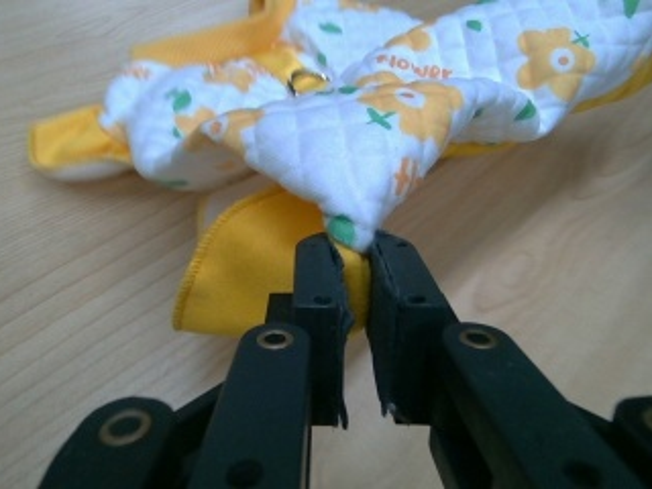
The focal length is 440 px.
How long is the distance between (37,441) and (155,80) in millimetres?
155

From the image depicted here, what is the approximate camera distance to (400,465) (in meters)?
0.155

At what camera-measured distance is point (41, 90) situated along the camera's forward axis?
9.08 inches

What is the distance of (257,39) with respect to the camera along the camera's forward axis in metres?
0.242

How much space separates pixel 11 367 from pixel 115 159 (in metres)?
0.092

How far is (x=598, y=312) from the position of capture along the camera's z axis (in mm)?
202

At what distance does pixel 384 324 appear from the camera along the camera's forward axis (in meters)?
0.085

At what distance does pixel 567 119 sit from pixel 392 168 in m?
0.226

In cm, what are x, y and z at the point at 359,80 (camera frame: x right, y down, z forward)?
(1.3, -6.2, 16.8)

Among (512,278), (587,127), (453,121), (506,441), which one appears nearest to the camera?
(506,441)

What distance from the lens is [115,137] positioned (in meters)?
0.189

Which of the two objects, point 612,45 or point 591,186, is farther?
point 591,186

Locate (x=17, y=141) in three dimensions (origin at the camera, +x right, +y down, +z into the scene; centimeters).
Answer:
(-15.2, -5.1, 21.0)

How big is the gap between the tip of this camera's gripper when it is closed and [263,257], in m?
0.023

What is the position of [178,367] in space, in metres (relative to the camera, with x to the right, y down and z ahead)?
(-0.055, 0.046, 0.162)

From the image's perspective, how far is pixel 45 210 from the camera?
0.625 feet

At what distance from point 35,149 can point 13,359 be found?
9.3 cm

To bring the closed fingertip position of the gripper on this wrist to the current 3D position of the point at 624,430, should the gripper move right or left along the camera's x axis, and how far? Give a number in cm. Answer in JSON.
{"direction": "right", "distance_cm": 3.3}

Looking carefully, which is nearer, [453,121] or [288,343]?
[288,343]

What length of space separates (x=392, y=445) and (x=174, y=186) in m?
0.130

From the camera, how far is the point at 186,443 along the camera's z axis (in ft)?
0.204

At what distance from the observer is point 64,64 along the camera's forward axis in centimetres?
24.4

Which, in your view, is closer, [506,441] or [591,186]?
[506,441]

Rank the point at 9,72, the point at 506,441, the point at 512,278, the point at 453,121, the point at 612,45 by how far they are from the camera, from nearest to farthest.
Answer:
the point at 506,441 → the point at 453,121 → the point at 612,45 → the point at 512,278 → the point at 9,72

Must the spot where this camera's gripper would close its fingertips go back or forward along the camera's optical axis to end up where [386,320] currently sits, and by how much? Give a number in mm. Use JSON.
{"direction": "back", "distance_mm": 30}

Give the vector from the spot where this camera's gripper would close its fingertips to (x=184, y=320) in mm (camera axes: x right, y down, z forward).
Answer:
(-47, 16, 18)

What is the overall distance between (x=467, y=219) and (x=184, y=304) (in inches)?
5.87
